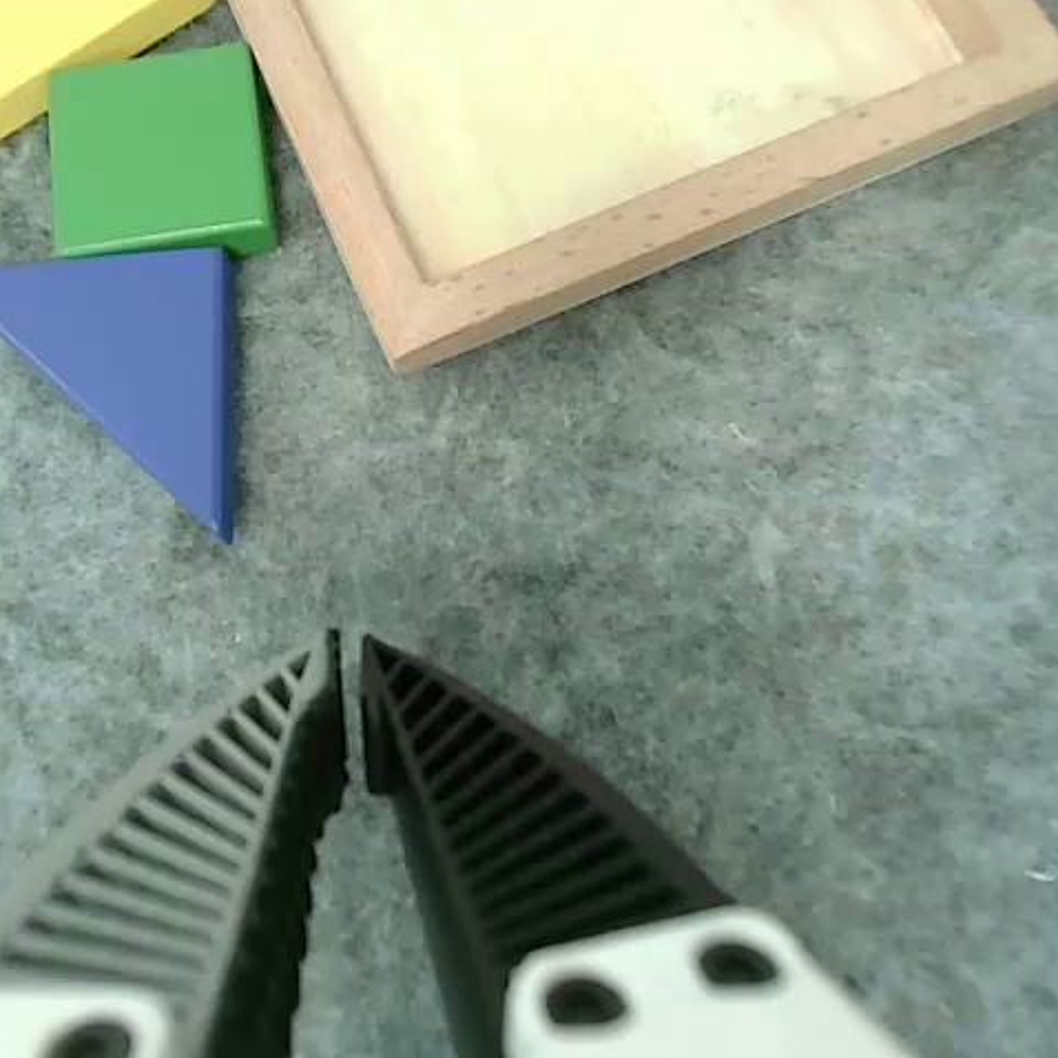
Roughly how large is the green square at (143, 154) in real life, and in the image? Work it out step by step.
Real span ~ 3.3 cm
Opposite edges: (51, 160), (263, 148)
Span in the image = sqrt((263 - 51)**2 + (160 - 148)**2) = 212 px
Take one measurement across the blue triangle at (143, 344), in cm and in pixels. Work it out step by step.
Real span ~ 3.1 cm
Opposite edges: (83, 409), (225, 257)
Span in the image = sqrt((225 - 83)**2 + (409 - 257)**2) = 208 px
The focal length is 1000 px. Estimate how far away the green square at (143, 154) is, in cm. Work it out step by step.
Distance = focal length * real span / span in the image = 1000 * 3.3 / 212 = 15.6 cm
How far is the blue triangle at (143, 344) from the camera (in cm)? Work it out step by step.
Distance = focal length * real span / span in the image = 1000 * 3.1 / 208 = 14.9 cm
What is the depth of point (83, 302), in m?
0.15
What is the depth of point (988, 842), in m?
0.13
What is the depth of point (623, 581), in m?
0.14
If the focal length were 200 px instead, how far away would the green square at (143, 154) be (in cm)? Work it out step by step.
Distance = focal length * real span / span in the image = 200 * 3.3 / 212 = 3.1 cm
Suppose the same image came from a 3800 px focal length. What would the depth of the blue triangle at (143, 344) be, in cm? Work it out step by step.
Distance = focal length * real span / span in the image = 3800 * 3.1 / 208 = 56.6 cm
